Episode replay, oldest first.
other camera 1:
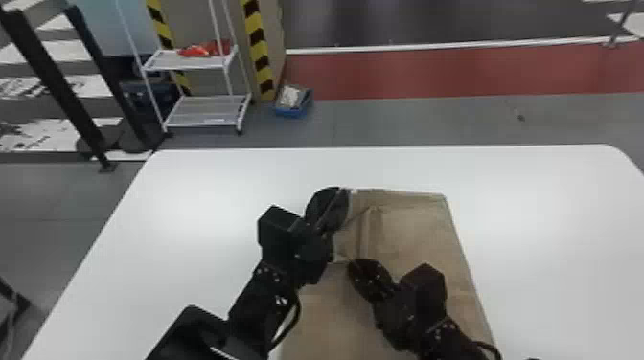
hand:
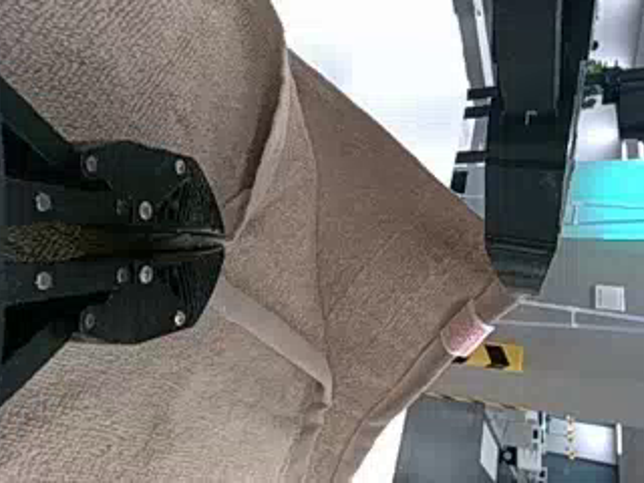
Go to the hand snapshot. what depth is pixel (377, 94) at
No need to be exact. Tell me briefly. Roughly 0.4 metres.
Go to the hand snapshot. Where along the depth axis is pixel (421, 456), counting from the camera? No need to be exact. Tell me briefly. Somewhere near 3.6 metres.
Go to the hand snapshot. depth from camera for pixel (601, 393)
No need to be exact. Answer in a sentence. The camera is 1.9 metres from pixel (601, 393).
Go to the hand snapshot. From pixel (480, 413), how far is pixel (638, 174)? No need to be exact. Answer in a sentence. My estimate is 4.4 metres.
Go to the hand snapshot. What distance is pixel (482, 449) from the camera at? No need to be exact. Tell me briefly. Estimated at 5.9 metres.
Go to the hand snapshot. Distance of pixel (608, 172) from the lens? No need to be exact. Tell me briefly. About 2.3 metres.
